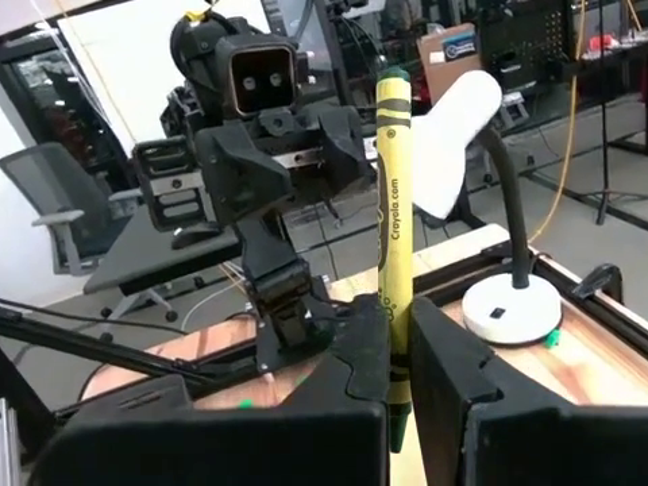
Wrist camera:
Input: Tell me how far it is between the yellow-olive crayon at pixel <394, 222> and the spot at <96, 216>. In metres, please.
Output: 2.87m
Input: At what distance from the camera does the spot at <624, 104> appear, in metres?
Output: 3.52m
Input: The yellow-olive crayon at pixel <394, 222> or the spot at <373, 276>, which one's closer?
Output: the yellow-olive crayon at pixel <394, 222>
Input: What is the depth value of the spot at <465, 203>, in metres?
Output: 2.63m
Input: Quick one: depth of the spot at <614, 307>, in metres?
Output: 0.50m
Input: How far into the scene is the spot at <38, 282>, counting from the camera, in metres?
Output: 3.24m
Input: The spot at <96, 216> — depth, in metres?
Output: 2.65m
Input: Depth estimate for the spot at <261, 177>, please. In metres, please.
Output: 0.25m
